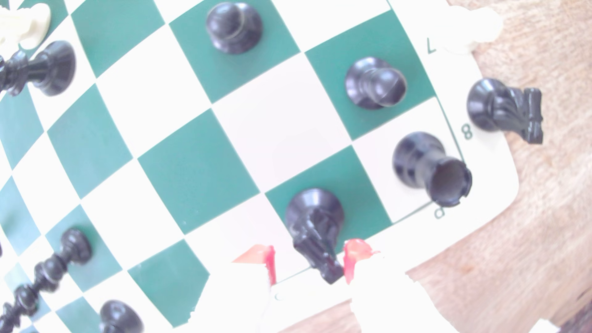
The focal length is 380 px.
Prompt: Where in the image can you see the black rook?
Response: (426, 166)

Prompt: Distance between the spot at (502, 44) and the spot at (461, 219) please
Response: about 7.6 cm

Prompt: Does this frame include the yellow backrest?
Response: no

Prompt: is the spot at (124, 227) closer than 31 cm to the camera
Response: yes

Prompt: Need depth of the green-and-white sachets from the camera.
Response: I don't see the green-and-white sachets anywhere in the frame.

